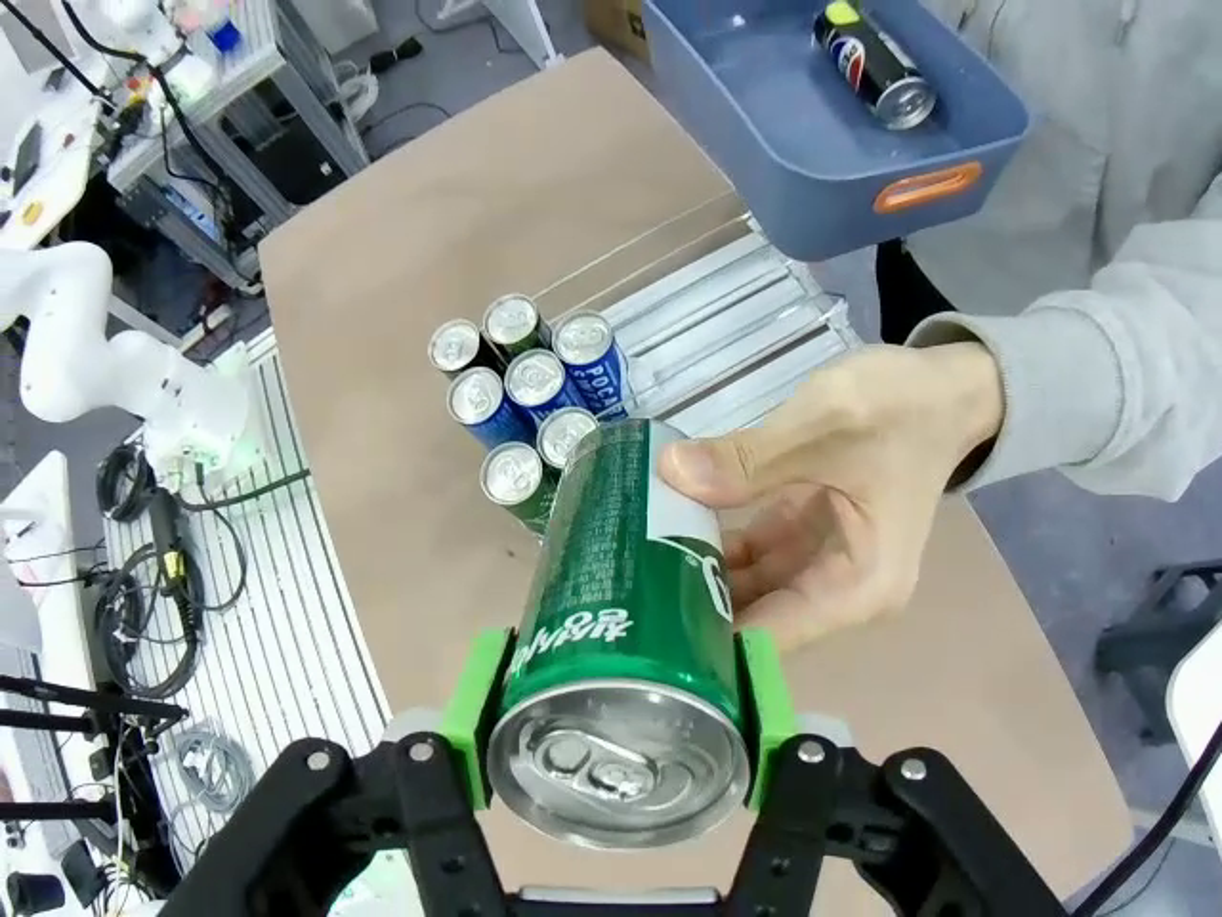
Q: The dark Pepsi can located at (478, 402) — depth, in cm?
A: 56.9 cm
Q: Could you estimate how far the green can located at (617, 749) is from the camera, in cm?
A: 11.1 cm
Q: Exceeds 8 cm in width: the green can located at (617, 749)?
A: No
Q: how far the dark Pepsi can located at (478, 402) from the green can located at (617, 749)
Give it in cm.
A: 48.4 cm
